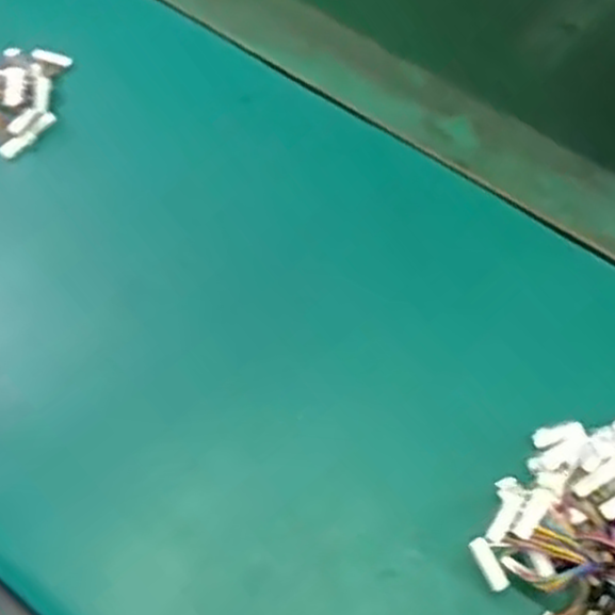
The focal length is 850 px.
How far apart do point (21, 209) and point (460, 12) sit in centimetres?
28.1

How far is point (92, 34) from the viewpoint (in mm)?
546

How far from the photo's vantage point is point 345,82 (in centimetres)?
50.7

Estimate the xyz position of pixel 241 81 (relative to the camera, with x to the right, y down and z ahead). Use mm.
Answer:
(-39, -134, 520)

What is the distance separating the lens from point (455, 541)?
383 mm

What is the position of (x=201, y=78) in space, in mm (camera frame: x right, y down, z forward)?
(-63, -137, 523)

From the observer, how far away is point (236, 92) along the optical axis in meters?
0.518

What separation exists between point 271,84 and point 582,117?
0.199m

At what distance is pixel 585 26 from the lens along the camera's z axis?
530 mm

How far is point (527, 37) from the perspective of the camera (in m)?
0.531

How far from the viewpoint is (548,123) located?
0.552m

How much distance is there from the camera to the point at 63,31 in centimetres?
55.4

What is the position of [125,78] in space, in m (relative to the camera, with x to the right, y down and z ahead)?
(-0.110, -0.137, 0.524)

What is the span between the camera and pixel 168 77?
522mm
